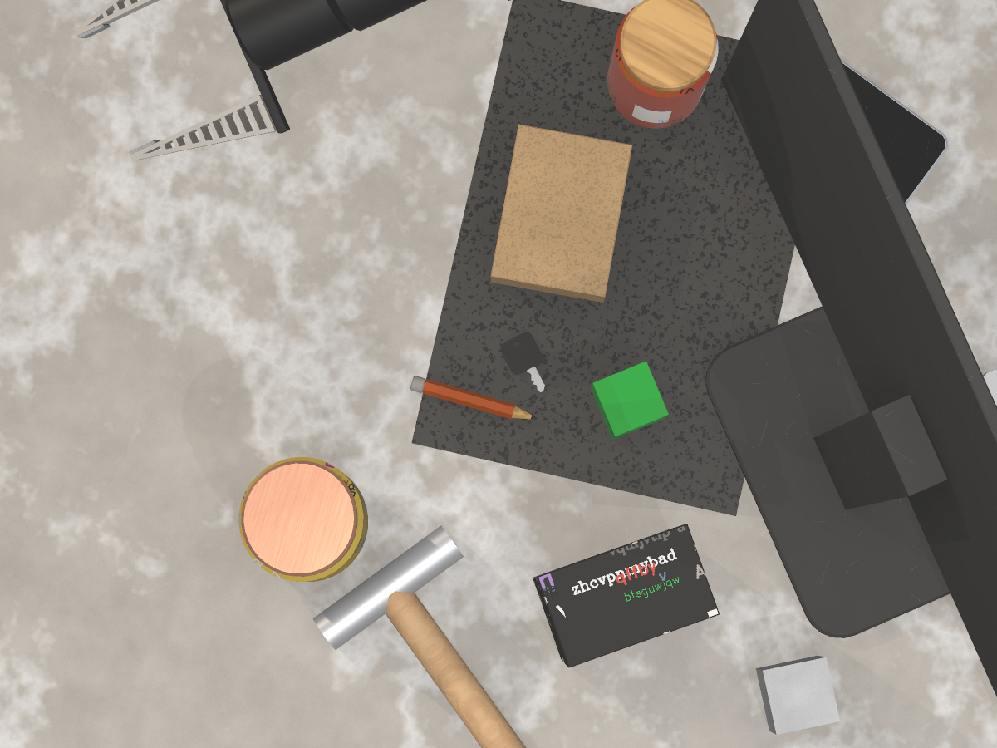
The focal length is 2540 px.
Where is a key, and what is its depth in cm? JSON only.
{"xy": [523, 357], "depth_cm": 179.4}
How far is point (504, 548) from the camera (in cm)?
178.6
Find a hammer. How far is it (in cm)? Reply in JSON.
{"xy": [420, 632], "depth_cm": 175.5}
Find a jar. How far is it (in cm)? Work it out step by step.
Location: (303, 519)
Endpoints: (239, 519), (367, 519)
Apparent size = 367 − 239 = 128 px
Actual size ≈ 8.6 cm
Distance from the camera = focal length × actual size / apparent size = 2540 × 8.6 / 128 = 170.7 cm
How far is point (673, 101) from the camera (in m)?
1.708
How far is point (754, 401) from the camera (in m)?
1.785
